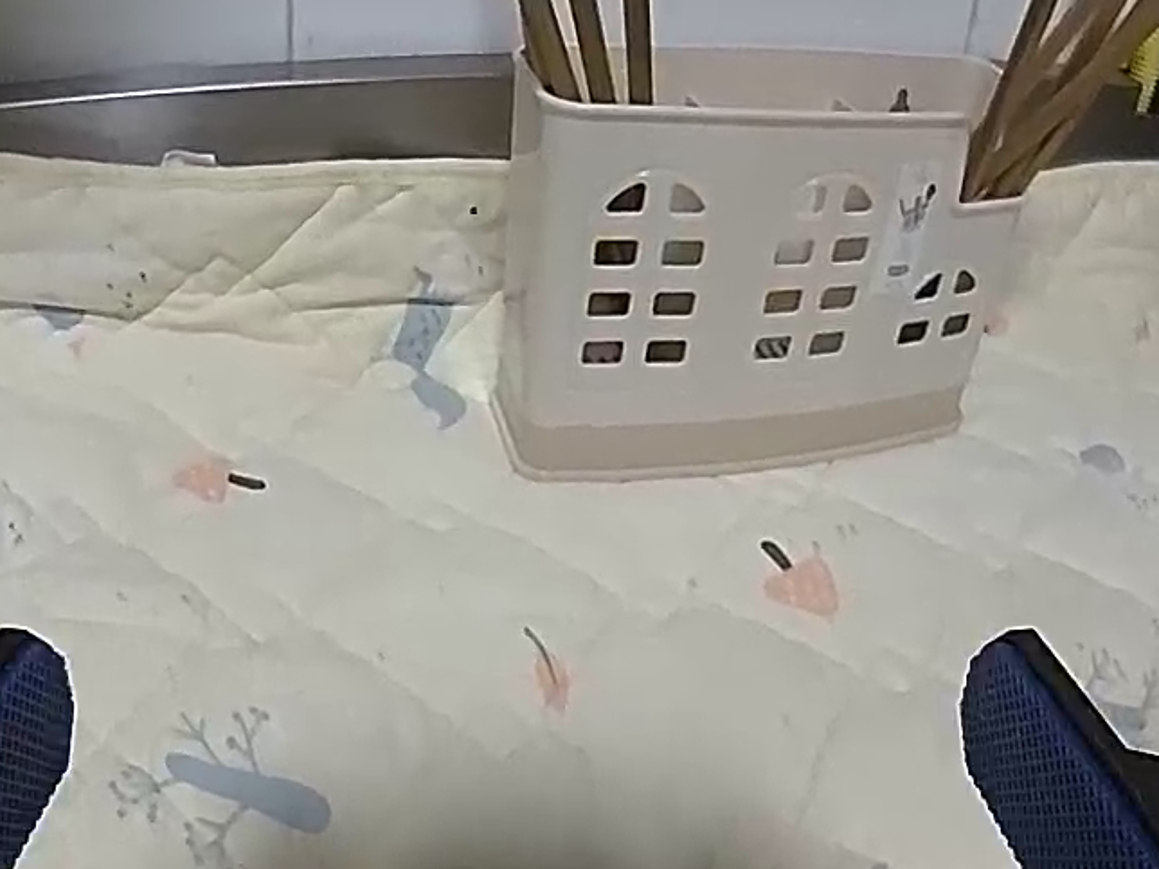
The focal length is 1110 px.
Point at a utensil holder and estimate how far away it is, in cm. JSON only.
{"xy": [751, 274], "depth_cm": 36.7}
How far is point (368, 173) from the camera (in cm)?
42.8
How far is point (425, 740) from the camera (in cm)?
29.6
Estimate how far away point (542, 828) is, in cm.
27.2
